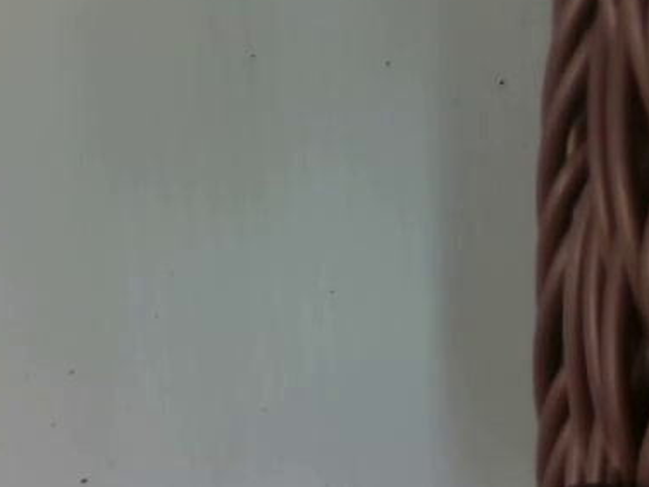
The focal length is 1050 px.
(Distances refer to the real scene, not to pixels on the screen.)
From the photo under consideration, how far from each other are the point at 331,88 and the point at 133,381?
81mm

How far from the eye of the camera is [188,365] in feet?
0.79

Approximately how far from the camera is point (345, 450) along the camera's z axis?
26.5 centimetres

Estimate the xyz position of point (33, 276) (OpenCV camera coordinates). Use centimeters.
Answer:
(-6.2, 0.7, 22.1)

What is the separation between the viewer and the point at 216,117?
0.23 m

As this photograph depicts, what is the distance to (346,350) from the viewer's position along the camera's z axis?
0.26m

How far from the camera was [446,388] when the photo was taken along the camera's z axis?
0.902 feet

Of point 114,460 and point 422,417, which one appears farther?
point 422,417

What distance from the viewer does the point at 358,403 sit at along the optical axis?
264 millimetres

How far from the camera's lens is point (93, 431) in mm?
234

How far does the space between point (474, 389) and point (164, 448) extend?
0.280 ft

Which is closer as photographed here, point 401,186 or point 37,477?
point 37,477

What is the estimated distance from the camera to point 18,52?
21.2cm

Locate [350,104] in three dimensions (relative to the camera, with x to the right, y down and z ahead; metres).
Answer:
(0.006, -0.033, 0.248)

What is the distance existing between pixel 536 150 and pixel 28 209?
12.9 cm

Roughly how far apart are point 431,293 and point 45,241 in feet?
0.32

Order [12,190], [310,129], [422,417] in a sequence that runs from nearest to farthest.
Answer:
[12,190], [310,129], [422,417]

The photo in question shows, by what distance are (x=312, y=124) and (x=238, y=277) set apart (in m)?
0.04

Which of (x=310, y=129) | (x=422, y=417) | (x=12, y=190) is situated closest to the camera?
(x=12, y=190)

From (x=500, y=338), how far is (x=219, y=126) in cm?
9.7

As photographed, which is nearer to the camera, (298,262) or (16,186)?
(16,186)

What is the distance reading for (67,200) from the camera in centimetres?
22.2

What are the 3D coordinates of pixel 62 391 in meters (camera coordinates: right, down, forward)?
(-0.058, 0.033, 0.229)
